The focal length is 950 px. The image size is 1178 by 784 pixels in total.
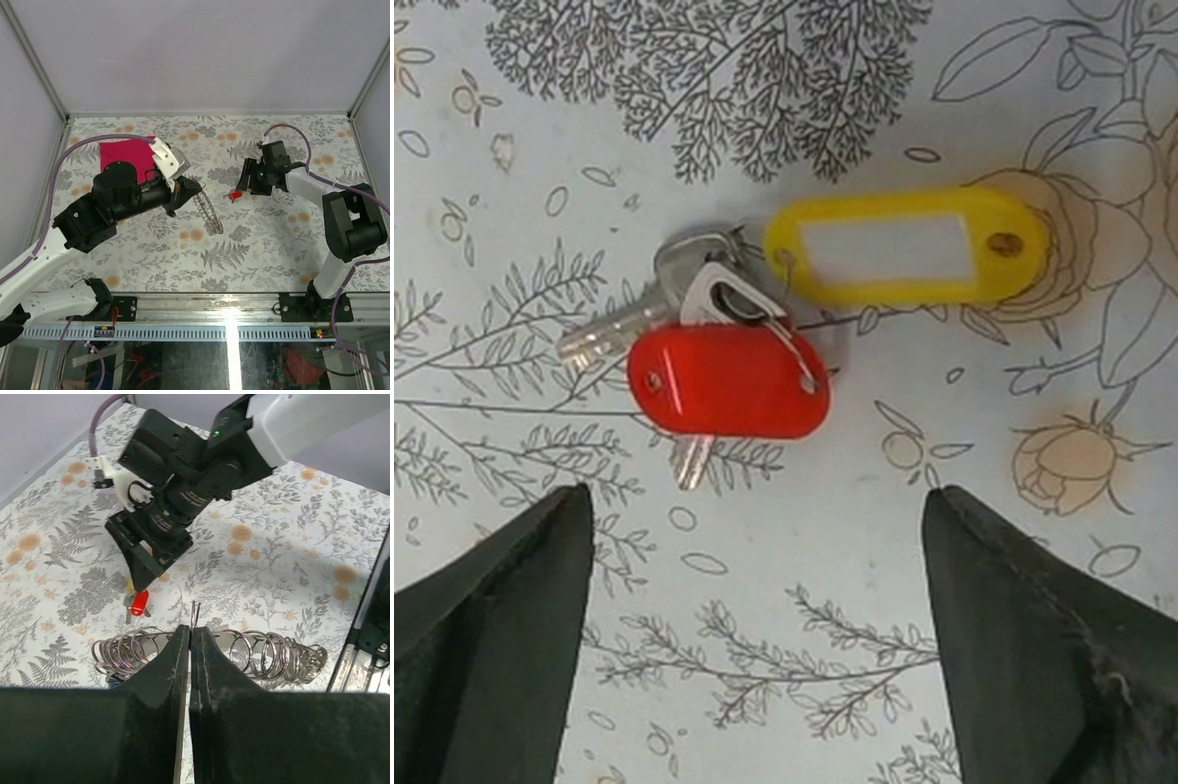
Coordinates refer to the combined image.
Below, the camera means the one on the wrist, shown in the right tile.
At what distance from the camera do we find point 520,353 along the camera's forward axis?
21.1 centimetres

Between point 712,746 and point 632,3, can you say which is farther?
point 712,746

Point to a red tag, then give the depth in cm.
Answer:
(730, 380), 17.8 cm

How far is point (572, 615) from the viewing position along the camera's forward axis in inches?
5.14

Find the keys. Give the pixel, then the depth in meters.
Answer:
(708, 338), 0.179 meters

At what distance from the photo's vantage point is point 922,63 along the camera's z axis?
15.6 cm

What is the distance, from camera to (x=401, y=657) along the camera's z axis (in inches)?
3.14

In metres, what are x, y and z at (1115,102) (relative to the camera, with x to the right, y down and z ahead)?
(0.051, -0.044, 0.146)

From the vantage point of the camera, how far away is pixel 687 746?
0.761 ft

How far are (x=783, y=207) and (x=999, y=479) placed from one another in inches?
2.50

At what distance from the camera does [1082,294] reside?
15.8cm

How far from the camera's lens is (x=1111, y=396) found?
6.36 inches

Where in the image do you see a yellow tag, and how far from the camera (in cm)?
[907, 245], 15.8 cm

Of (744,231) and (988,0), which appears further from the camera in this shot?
(744,231)

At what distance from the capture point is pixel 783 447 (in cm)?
19.2

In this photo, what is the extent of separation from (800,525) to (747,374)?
0.038 metres

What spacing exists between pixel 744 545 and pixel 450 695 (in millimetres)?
124

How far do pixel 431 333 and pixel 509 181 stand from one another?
0.151ft

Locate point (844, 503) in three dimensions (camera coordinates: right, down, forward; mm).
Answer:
(12, 22, 190)

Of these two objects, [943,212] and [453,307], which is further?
[453,307]
